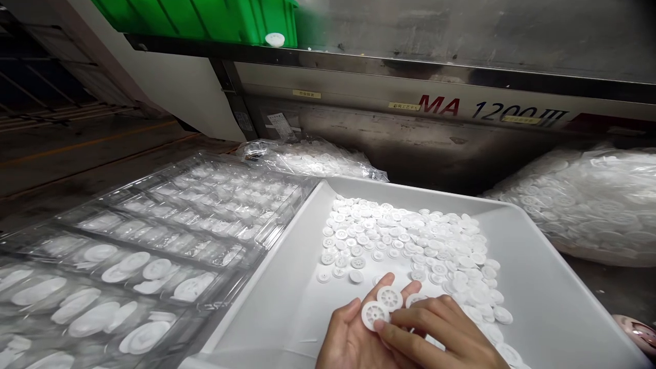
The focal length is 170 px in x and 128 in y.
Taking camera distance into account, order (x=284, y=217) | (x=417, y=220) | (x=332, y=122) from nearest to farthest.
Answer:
(x=284, y=217), (x=417, y=220), (x=332, y=122)

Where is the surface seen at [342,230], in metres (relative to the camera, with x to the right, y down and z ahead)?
(0.034, 0.140, 0.375)

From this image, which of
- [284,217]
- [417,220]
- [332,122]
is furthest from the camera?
[332,122]

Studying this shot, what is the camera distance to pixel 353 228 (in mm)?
382

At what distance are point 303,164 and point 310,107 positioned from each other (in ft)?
0.693

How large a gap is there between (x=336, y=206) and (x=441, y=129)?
1.261ft

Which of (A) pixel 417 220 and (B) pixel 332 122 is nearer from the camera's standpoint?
(A) pixel 417 220

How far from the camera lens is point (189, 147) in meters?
2.167

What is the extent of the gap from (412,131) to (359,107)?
6.46 inches

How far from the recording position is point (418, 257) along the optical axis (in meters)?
0.324

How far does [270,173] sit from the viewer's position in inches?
16.55

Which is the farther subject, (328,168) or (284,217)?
(328,168)

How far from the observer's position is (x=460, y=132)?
39.1 cm

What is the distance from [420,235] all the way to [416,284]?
0.206m

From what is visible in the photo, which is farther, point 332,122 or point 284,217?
point 332,122

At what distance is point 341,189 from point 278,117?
33.5 centimetres

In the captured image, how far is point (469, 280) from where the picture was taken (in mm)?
282

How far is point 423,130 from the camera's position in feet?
1.356

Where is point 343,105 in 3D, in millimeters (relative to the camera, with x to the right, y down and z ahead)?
(42, -269, 423)

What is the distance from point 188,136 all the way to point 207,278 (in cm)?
270.8

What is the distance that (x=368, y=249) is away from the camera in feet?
1.144

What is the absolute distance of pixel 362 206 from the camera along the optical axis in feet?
1.394

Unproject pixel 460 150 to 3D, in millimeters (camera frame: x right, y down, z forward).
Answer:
(374, -128, 422)
